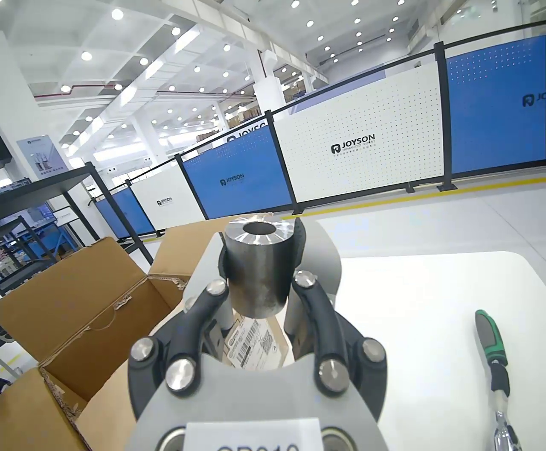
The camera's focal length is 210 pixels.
Is point x=428, y=275 set back farther from the camera than point x=463, y=61?
Answer: No
Is point x=355, y=201 set back farther from the camera than point x=460, y=94?
Answer: Yes
Is point x=445, y=149 set back farther from the camera than point x=454, y=68?
Answer: Yes
At what distance from the camera does point x=459, y=188 appear?
Answer: It's about 1.69 m away.
Estimate, in the real 3D scene, the distance from point x=463, y=61 to point x=445, y=149.
Answer: Somewhere around 0.70 m.
How far is it from point x=428, y=275 over to point x=454, y=68?
Answer: It comes to 2.09 m.
